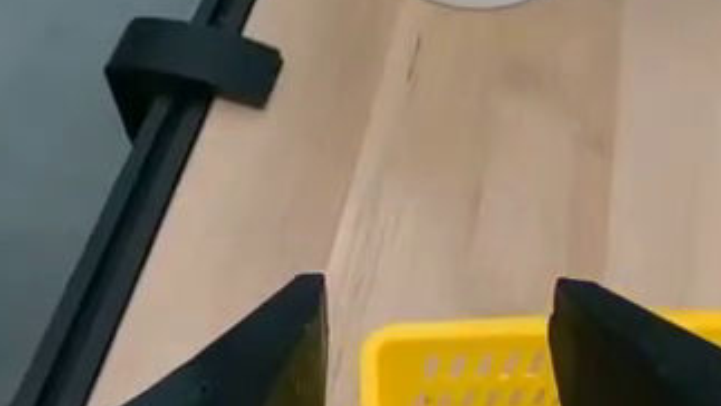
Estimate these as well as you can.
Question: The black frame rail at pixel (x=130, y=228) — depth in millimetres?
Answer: about 240 millimetres

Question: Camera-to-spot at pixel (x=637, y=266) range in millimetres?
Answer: about 245 millimetres

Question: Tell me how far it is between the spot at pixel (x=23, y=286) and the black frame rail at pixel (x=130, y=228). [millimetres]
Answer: about 905 millimetres

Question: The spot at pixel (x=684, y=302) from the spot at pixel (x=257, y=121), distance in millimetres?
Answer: about 160 millimetres

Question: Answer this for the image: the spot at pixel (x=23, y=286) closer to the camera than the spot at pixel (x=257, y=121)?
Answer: no

